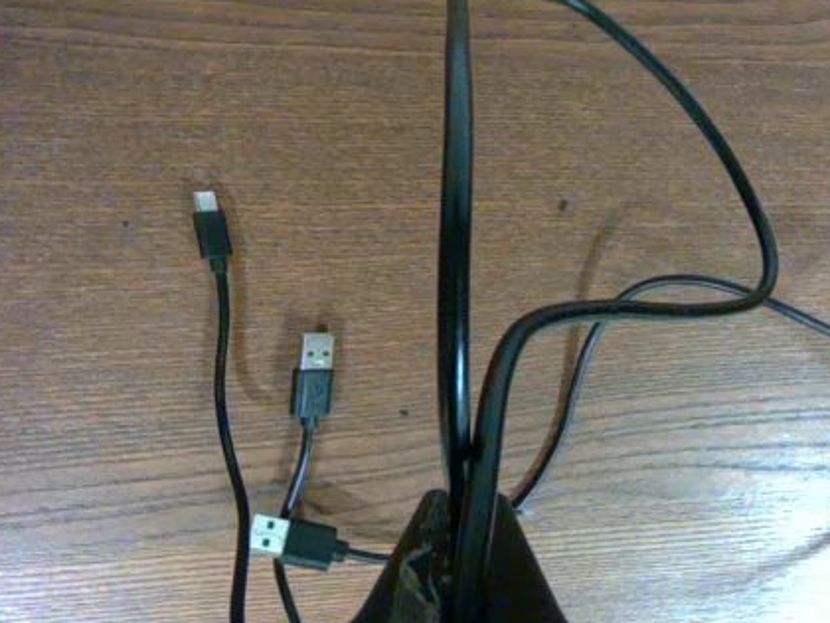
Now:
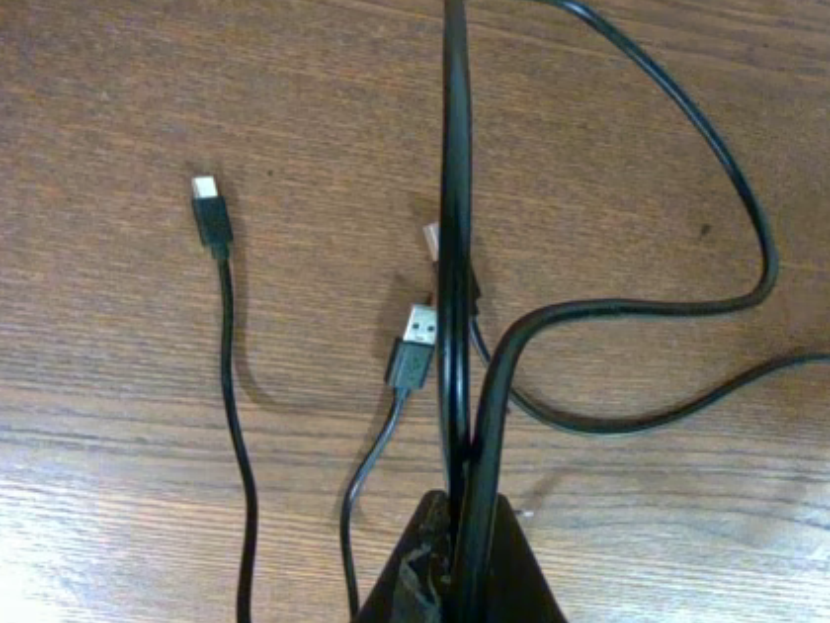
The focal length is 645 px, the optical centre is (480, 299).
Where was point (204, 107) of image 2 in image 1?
[45, 169]
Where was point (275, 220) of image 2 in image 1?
[138, 268]
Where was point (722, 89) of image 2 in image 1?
[554, 69]
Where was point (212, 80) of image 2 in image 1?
[48, 141]
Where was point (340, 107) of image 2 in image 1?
[183, 147]
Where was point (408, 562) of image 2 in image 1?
on the gripper
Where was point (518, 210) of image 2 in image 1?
[378, 217]
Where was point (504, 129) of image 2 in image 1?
[350, 141]
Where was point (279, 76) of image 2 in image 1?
[116, 126]
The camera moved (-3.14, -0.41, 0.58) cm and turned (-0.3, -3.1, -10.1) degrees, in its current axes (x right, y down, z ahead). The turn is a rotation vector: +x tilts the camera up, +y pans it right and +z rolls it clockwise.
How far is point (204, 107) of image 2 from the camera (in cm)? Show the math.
Match in image 1: (45, 169)
Lens distortion: small
Corrected for the turn = (45, 169) rotated by (0.3, 3.1, 10.1) degrees = (122, 101)
Shift in x = 122 − 204 = -82 px
Pixels from centre = 122 − 480 = -358 px
Depth = (focal length × move right − pixels from centre × move ahead) / shift = (645 × (-3.14) − (-358) × 0.58) / (-82) = (-2025.3 − (-207.64)) / (-82) = -1817.66 / (-82) = 22.2 cm
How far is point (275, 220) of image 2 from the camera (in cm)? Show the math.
Match in image 1: (138, 268)
Lens distortion: small
Corrected for the turn = (138, 268) rotated by (0.3, 3.1, 10.1) degrees = (192, 211)
Shift in x = 192 − 275 = -83 px
Pixels from centre = 192 − 480 = -288 px
Depth = (focal length × move right − pixels from centre × move ahead) / shift = (645 × (-3.14) − (-288) × 0.58) / (-83) = (-2025.3 − (-167.04)) / (-83) = -1858.26 / (-83) = 22.4 cm
